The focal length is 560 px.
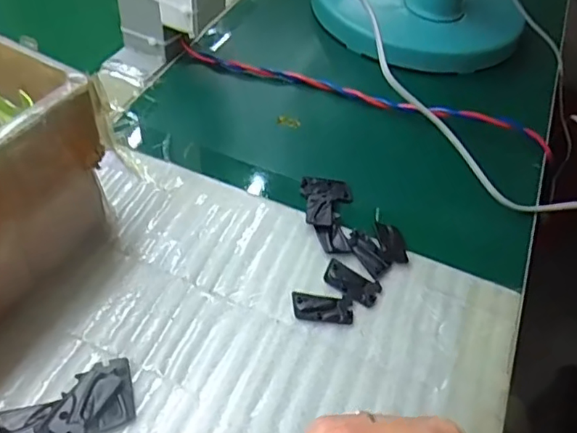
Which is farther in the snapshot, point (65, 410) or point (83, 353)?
point (83, 353)

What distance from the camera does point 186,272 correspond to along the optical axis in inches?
12.59

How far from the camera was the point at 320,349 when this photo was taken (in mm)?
296

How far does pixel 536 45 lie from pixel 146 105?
0.335 metres

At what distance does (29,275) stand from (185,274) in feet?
0.264

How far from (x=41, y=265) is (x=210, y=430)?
12.2cm

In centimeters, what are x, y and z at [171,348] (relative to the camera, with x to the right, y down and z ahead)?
(-6.0, 6.8, 29.0)

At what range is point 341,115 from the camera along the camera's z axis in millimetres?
434

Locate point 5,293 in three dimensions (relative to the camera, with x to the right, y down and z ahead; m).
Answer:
(-0.141, 0.038, 0.280)

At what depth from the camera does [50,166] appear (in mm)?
264

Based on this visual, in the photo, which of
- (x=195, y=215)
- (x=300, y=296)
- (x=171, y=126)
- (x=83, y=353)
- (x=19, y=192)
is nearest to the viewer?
(x=19, y=192)

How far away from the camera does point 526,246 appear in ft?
1.175

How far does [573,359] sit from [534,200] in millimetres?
788

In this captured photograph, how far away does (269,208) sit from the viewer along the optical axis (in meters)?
0.358

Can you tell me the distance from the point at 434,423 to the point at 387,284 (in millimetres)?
128

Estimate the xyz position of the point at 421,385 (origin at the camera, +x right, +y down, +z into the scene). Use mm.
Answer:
(69, 87, 288)

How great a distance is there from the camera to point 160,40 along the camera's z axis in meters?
0.443

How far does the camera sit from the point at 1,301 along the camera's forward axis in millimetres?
280

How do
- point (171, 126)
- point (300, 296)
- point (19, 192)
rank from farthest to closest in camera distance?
point (171, 126) → point (300, 296) → point (19, 192)

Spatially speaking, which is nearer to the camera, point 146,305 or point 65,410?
point 65,410

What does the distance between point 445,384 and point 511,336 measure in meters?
0.053

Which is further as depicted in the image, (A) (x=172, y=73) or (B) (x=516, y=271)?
(A) (x=172, y=73)

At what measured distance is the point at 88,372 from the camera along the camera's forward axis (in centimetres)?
27.1
